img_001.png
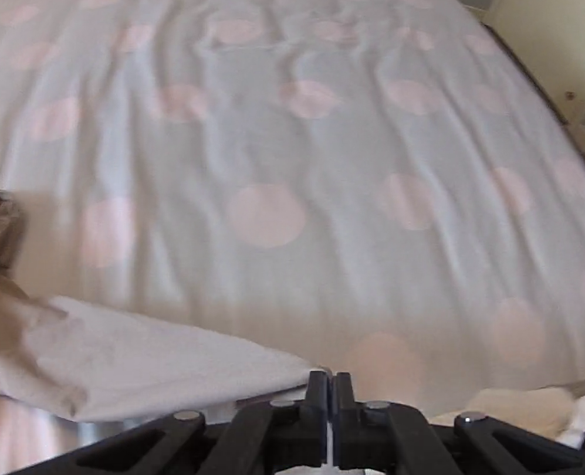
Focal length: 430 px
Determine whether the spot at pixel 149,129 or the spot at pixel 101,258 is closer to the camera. spot at pixel 101,258
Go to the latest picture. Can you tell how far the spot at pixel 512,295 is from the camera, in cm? 38.2
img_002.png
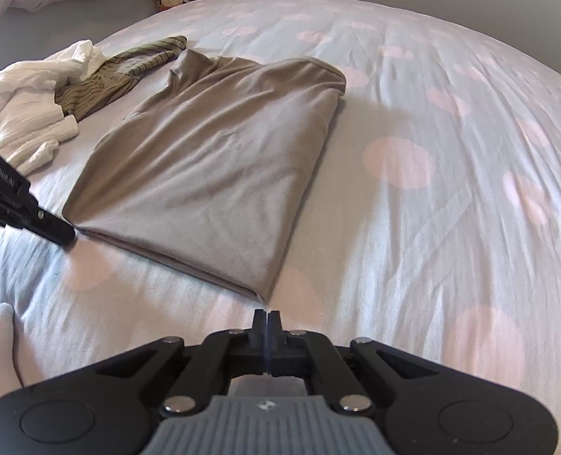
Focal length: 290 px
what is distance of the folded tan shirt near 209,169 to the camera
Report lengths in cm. 21.3
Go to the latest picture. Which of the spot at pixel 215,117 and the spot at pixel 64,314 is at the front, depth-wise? spot at pixel 64,314
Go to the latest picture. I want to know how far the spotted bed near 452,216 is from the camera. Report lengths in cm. 20.6
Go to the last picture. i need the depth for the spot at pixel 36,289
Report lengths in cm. 18.0
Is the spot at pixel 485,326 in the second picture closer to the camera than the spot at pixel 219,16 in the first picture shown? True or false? True.
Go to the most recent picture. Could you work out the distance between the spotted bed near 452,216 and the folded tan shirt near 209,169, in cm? 19.0
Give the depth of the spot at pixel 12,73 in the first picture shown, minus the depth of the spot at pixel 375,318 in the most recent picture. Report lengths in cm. 30.6
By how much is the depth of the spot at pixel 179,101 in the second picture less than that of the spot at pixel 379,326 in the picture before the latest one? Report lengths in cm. 7.1
